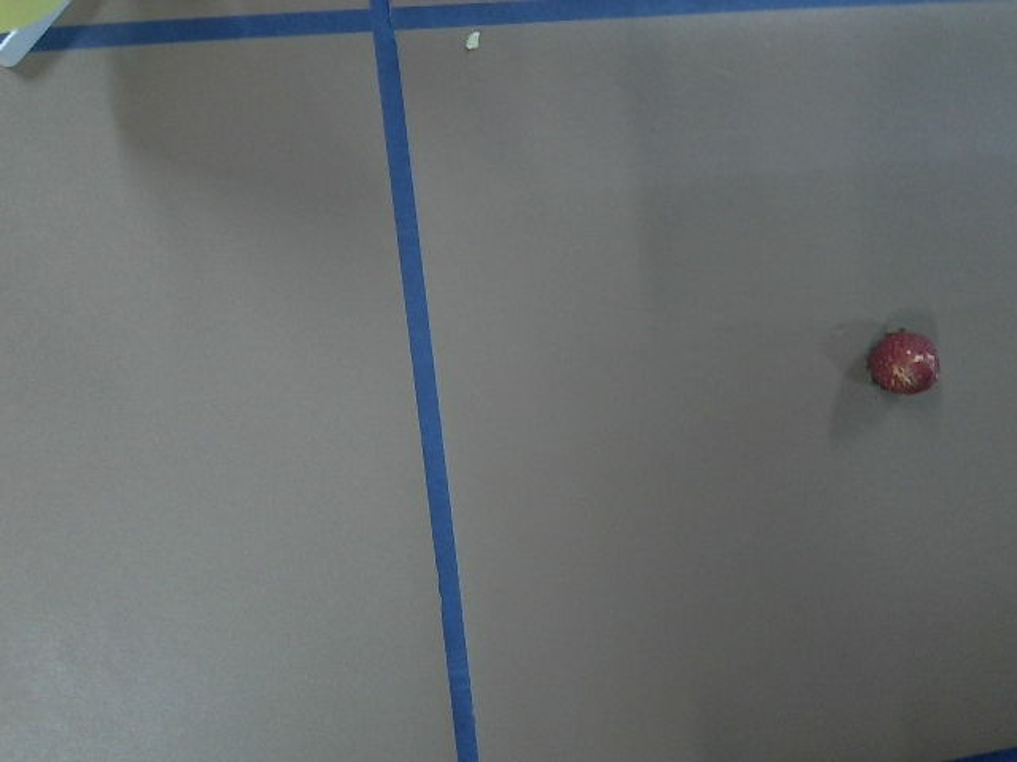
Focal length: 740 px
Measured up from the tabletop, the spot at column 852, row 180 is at 0 in.
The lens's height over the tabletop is 13 in.
